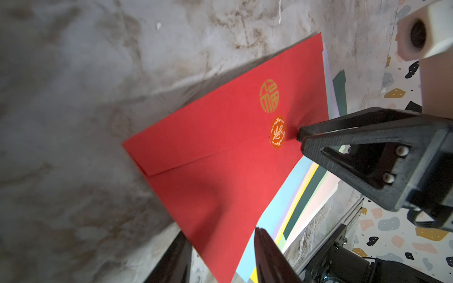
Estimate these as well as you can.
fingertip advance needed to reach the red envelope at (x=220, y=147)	0.035m
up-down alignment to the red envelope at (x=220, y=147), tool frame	Up by 0.039m
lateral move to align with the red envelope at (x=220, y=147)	Left by 0.002m
